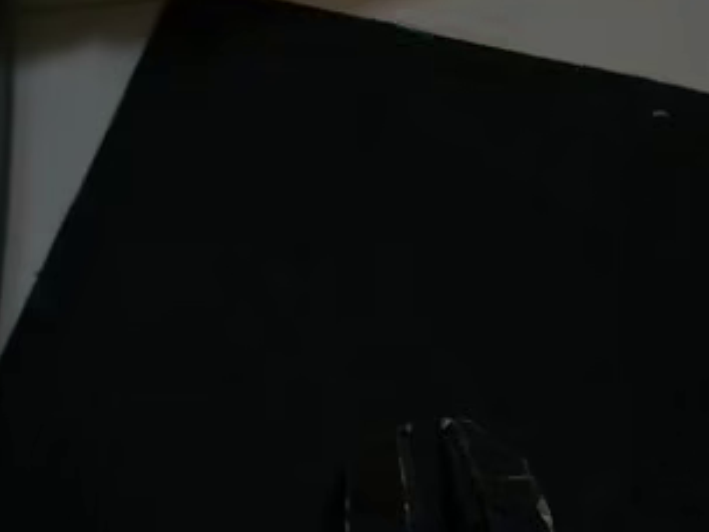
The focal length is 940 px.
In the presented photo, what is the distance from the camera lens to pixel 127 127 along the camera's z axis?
839 millimetres

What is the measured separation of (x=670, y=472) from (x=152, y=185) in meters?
0.477

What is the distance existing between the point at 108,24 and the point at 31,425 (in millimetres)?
399

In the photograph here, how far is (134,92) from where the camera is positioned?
2.811 feet

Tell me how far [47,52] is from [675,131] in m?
0.575

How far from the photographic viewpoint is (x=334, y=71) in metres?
0.852

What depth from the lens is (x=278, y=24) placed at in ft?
2.887

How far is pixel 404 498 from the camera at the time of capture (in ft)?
0.277

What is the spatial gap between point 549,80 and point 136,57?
377mm

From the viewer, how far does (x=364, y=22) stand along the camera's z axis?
87.6 cm

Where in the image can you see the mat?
[663, 393]

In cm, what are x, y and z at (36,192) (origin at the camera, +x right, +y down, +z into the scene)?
(-28.0, -6.4, 82.7)

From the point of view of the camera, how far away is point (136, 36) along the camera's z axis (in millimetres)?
892

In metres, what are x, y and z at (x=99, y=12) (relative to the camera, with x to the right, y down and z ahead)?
(-0.243, -0.240, 0.908)

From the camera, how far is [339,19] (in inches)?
34.59
